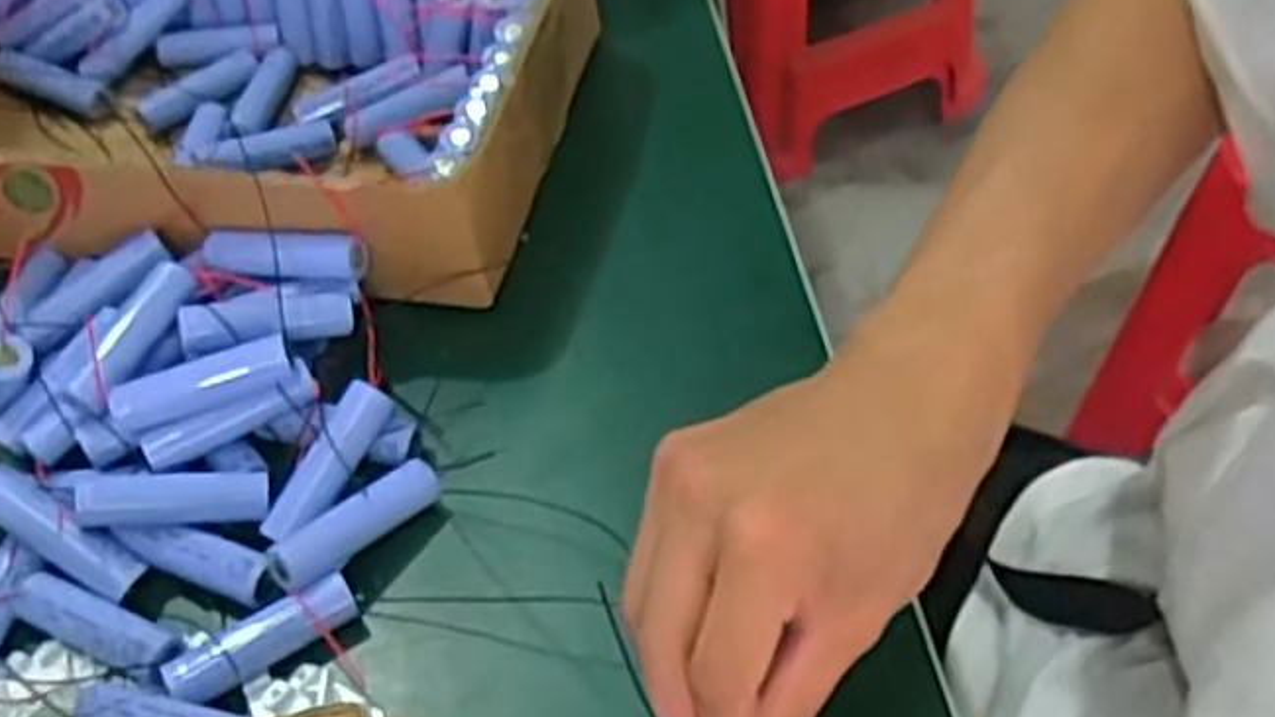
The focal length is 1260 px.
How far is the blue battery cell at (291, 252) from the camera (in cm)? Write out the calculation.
Edges: (196, 254), (366, 259)
Actual size ~ 6.9 cm
Apparent size = sqrt((366 - 196)**2 + (259 - 254)**2) = 170 px
Distance = focal length * actual size / apparent size = 1260 * 6.9 / 170 = 51.1 cm
